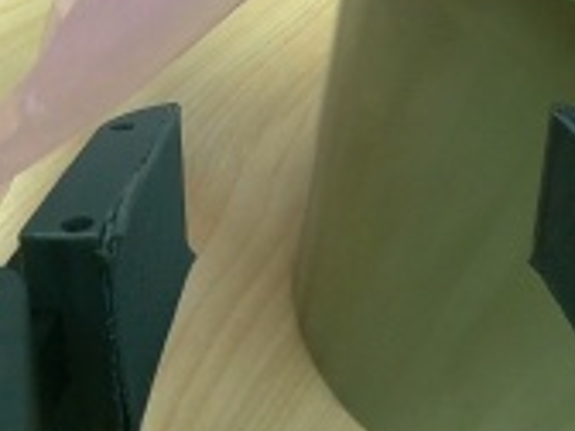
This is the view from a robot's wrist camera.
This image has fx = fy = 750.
Q1. Please estimate how far the spot at pixel <302, 59> lies from the bin wall at <436, 87>. Reply in plain English.
A1. Just about 0.236 m.

Q2. What's the distance from my viewpoint to the spot at pixel <142, 374>? Reply in plain English.
A2. Approximately 0.088 m.

Q3. Tell me the distance from the camera to the spot at pixel <244, 22>. Reply in plain English.
A3. 0.401 m, roughly.

